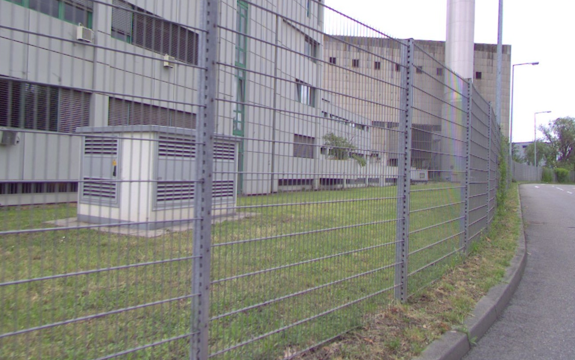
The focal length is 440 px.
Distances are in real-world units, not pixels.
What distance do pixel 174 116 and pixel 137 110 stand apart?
2.41m

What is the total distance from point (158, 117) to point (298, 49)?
18.3 m

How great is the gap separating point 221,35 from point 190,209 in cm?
652

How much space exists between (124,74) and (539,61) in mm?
40535

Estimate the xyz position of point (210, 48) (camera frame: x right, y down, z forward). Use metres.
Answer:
(-0.43, -0.70, 2.40)

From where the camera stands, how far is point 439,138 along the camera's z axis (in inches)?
204

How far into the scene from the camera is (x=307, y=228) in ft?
27.0

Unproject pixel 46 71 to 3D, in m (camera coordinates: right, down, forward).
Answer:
(-8.46, -3.67, 14.69)

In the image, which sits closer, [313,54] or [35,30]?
[35,30]

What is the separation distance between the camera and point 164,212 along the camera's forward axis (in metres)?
8.00

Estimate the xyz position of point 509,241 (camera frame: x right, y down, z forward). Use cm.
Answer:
(379, 100, 812)

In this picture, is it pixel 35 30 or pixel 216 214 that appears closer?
pixel 35 30

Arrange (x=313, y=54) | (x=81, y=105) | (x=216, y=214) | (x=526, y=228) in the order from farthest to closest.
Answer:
(x=81, y=105), (x=526, y=228), (x=216, y=214), (x=313, y=54)

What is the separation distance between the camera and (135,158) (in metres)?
7.82

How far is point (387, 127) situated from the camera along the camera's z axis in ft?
13.2

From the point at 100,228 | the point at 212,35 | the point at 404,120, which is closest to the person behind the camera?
the point at 212,35

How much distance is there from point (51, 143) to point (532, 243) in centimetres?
1457

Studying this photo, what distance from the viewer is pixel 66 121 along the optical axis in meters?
15.7

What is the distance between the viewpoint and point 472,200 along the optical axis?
6.52 meters

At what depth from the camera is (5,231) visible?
7.25m

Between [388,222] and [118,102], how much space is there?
13014 millimetres

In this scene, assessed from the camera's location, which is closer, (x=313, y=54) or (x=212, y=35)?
(x=212, y=35)

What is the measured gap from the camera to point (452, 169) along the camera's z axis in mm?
5685
